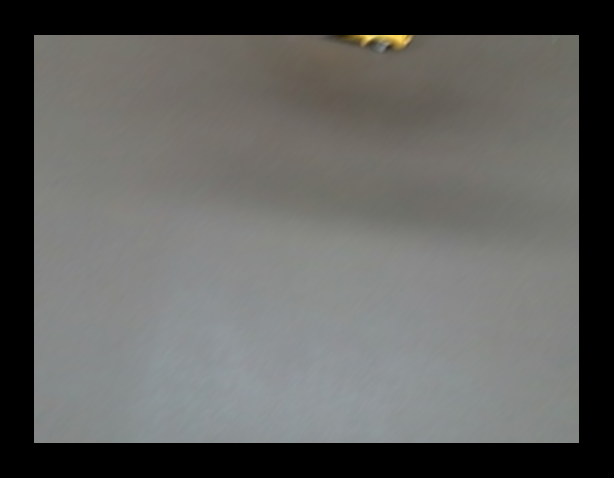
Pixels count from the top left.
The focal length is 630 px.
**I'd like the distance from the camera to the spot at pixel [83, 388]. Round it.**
Approx. 44 cm

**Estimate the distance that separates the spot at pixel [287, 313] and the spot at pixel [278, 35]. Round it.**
Approx. 21 cm

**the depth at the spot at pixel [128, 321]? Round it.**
Approx. 45 cm

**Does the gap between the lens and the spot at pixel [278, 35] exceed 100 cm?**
No

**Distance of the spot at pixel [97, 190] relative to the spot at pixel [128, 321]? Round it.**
Approx. 10 cm

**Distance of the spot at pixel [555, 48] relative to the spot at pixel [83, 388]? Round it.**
Approx. 43 cm

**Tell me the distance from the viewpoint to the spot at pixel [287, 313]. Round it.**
Approx. 45 cm

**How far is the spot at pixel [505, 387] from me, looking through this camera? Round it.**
Approx. 44 cm

